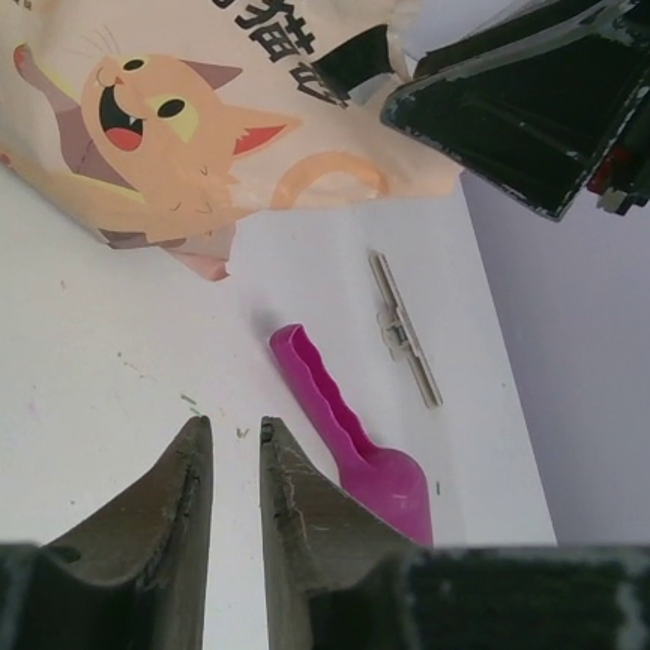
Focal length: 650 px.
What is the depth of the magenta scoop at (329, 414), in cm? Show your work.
Physical size ≈ 18.7 cm
Opposite edges: (269, 343), (431, 536)
Apparent size = √((431 − 269)² + (536 − 343)²) = 252 px
Distance from the camera = focal length × physical size / apparent size = 650 × 18.7 / 252 = 48.2 cm
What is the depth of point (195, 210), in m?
0.32
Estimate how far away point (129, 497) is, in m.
0.10
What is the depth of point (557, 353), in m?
0.74
